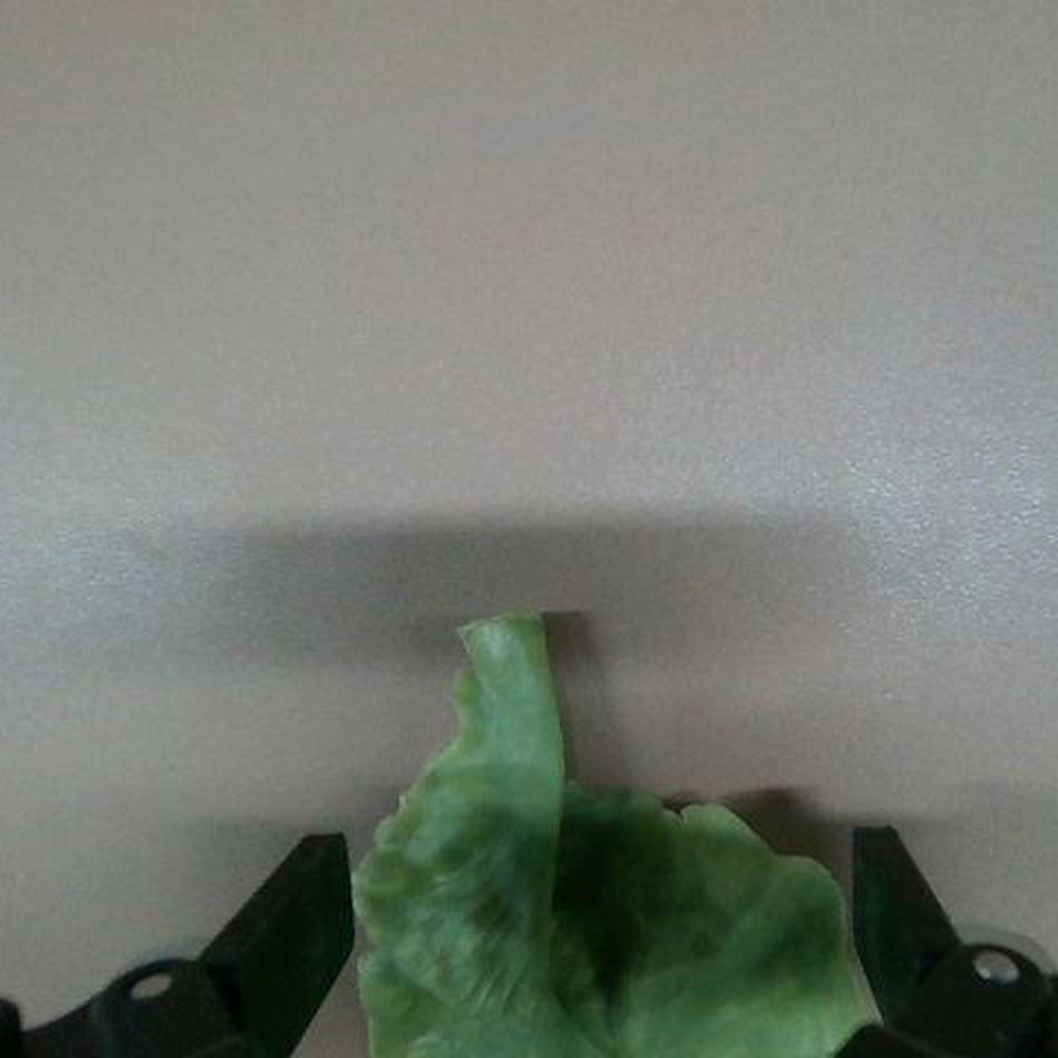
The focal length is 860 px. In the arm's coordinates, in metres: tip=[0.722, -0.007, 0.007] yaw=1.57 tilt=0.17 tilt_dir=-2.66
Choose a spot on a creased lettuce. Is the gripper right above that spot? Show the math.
Creased lettuce: at (549, 915)
Spot straight below the gripper: (608, 830)
Offset right in the picture ≈ -0.011 m
Offset up in the picture ≈ -0.015 m
Picture right, in the arm's axes = (cos(yaw), sin(yaw)) = (cos(1.57), sin(1.57)) = (0.001, 1.000)
Picture up, in the arm's axes = (-sin(yaw), cos(yaw)) = (-1.000, 0.001)
Move = offset right × picture right + offset up × picture up = -0.011 × (0.001, 1.000) + (-0.015) × (-1.000, 0.001) = (0.015, -0.011) m
Goal = tip + move = (0.722, -0.007) + (0.015, -0.011) = (0.737, -0.018) m
Distance to move = √(0.015² + (-0.011)²) = 0.019 m
Lined up (within 0.02 m)? 0.019 < 0.02, so yes
